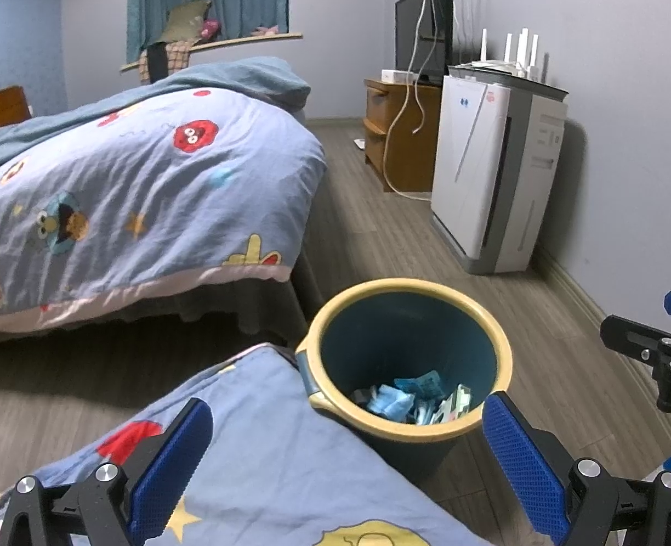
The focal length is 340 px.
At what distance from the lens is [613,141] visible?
595 millimetres

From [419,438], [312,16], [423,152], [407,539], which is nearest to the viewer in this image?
[407,539]

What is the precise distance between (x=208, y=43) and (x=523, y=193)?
2.981m

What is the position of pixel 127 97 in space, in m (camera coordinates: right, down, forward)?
(-0.529, -0.458, 0.656)

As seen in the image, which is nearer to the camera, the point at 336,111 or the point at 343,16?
the point at 343,16

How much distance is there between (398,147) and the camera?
4.461 ft

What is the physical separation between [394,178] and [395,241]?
45.7 cm

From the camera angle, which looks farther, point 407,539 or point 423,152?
point 423,152

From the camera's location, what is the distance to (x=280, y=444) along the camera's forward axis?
0.321 meters

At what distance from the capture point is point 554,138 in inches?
28.64

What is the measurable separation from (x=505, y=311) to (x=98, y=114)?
1.175 metres

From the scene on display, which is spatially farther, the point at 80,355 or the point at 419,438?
the point at 80,355

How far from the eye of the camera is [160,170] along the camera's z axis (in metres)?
0.469

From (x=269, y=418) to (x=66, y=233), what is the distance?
0.520 m

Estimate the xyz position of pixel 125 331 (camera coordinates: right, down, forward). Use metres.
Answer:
(-0.570, 0.144, 0.774)

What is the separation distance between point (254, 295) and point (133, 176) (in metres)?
0.302

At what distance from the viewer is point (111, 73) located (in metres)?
2.164

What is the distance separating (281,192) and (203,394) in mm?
272

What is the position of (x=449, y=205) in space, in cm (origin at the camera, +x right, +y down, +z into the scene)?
(37.6, -22.9, 106.3)

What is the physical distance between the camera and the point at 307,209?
0.467 metres

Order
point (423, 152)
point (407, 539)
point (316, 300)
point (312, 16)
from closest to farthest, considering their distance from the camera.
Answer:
point (407, 539) → point (316, 300) → point (423, 152) → point (312, 16)

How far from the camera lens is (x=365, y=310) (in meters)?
0.497

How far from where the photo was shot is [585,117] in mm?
675
